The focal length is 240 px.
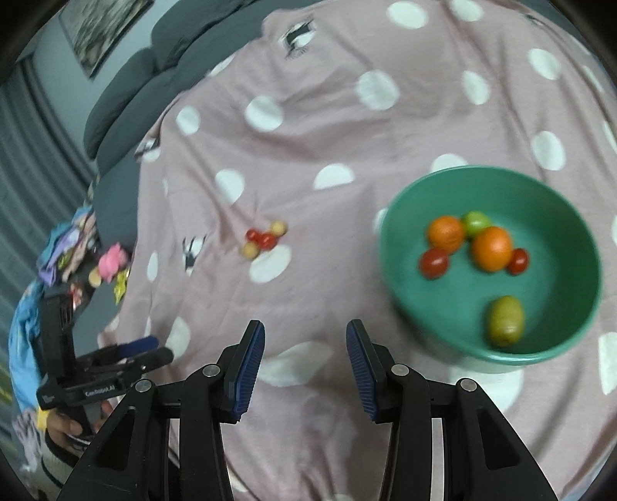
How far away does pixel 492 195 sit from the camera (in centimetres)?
19.5

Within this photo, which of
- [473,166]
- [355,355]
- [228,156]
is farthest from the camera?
[228,156]

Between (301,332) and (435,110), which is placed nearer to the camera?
(301,332)

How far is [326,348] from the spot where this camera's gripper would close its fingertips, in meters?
0.091

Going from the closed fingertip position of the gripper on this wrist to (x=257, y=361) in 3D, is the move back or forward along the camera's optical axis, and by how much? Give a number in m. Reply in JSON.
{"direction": "back", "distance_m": 0.032}

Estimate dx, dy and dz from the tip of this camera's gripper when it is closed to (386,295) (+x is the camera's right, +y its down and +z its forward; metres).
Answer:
(0.067, -0.010, 0.066)

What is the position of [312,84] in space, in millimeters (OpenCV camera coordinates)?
(9, -297, 311)

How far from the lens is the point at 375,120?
0.333m

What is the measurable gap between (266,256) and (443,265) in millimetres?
256

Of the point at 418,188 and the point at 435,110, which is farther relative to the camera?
the point at 435,110

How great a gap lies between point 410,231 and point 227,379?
21.5 cm

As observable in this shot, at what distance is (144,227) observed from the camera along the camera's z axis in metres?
0.499

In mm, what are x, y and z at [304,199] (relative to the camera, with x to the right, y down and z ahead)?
(-4, -108, 382)

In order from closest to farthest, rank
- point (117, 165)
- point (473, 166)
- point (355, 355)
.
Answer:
point (355, 355)
point (473, 166)
point (117, 165)

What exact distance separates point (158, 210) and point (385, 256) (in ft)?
1.760

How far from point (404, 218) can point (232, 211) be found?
12.43 inches

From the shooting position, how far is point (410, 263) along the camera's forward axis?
0.228m

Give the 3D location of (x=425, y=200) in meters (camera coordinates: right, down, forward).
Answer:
(0.123, -0.066, 0.218)

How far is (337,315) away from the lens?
0.763 ft

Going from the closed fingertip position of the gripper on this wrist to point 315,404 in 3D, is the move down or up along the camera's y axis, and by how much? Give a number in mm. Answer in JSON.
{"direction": "down", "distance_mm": 82}

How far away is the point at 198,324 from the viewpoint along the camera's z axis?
303 millimetres

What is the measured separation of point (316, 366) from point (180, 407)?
0.133 metres

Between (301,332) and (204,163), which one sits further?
(204,163)

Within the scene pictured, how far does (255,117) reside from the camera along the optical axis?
1.190 ft

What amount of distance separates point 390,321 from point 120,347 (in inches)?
12.06

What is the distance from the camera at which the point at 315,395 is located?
0.177 m

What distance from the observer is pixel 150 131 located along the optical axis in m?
0.426
